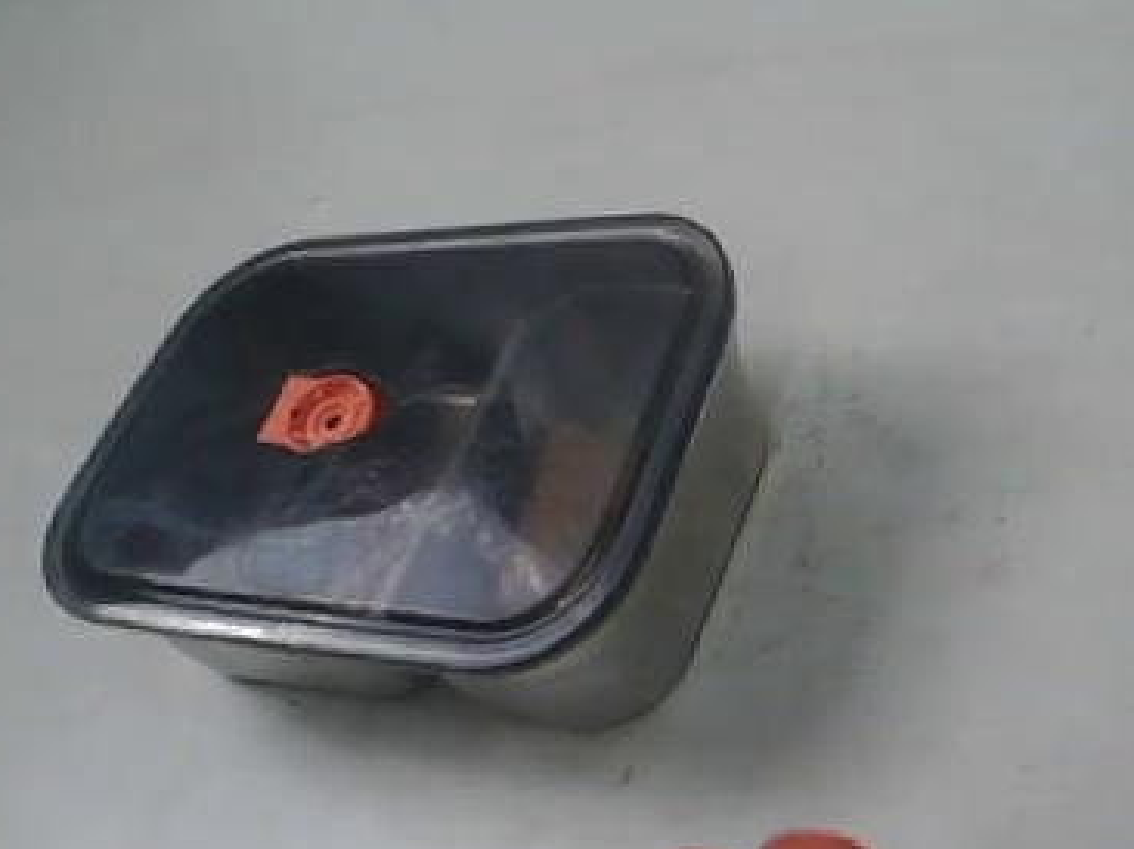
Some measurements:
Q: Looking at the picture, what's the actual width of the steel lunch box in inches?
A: 8.6 inches.
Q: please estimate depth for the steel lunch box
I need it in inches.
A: 16.8 inches.
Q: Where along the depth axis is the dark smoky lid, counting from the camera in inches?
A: 18.4 inches.
